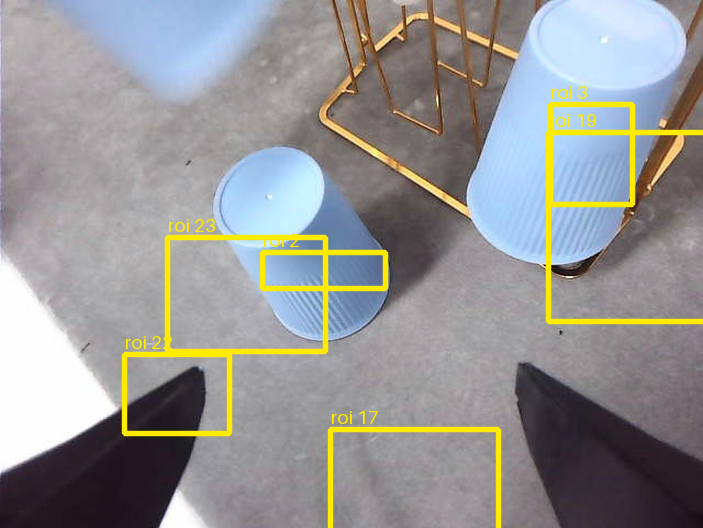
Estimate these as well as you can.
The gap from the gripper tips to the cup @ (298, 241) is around 11.5cm.
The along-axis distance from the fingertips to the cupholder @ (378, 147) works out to 26.6cm.
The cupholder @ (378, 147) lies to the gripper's right.
